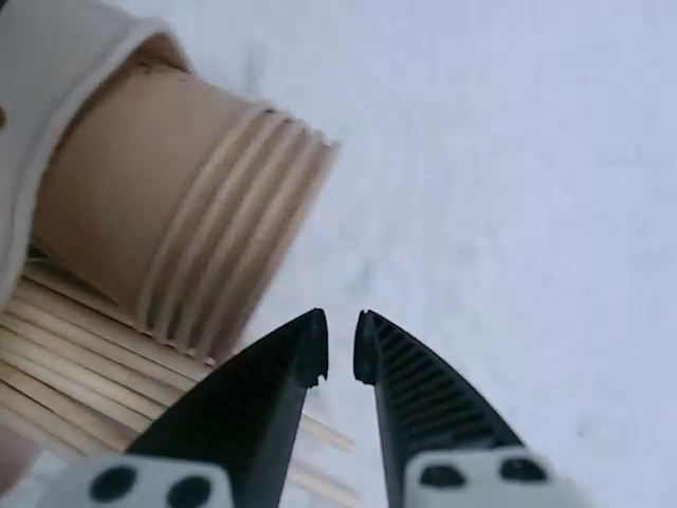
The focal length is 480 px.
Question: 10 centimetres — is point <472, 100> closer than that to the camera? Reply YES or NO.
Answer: NO

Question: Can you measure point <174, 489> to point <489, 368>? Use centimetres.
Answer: 16.4 centimetres

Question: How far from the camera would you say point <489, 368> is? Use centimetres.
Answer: 21.0 centimetres

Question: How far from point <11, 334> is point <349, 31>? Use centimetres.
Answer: 17.8 centimetres

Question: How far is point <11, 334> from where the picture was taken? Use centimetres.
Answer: 18.4 centimetres

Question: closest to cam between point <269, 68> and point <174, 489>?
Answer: point <174, 489>

